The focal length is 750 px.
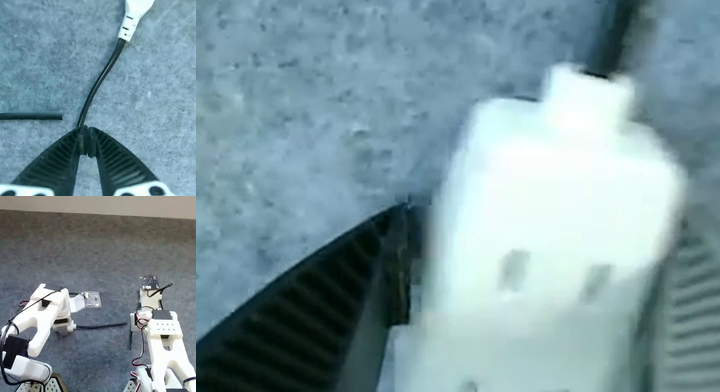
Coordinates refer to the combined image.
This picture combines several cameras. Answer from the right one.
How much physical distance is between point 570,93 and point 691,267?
30 mm

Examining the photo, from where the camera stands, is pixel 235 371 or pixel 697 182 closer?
pixel 235 371

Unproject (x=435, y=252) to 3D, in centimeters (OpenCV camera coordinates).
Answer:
(-0.3, 0.8, 11.0)

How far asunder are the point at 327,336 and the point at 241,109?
0.03 m

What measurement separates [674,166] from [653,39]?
0.060 ft

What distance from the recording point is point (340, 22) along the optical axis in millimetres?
101

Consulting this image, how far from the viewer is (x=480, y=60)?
0.10 meters

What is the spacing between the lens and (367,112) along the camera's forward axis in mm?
108

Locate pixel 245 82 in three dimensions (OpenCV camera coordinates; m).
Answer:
(-0.030, -0.016, 0.105)

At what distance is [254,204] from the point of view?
11.5 cm

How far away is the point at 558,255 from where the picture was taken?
10.3cm

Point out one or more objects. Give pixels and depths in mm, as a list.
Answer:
- white outlet socket block (540, 274): 104 mm

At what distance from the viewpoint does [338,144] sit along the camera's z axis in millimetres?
110

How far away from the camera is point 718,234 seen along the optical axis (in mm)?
119

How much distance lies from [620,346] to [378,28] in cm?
5.7

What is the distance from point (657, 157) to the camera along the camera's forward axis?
97 millimetres

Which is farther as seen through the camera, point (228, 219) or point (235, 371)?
point (228, 219)
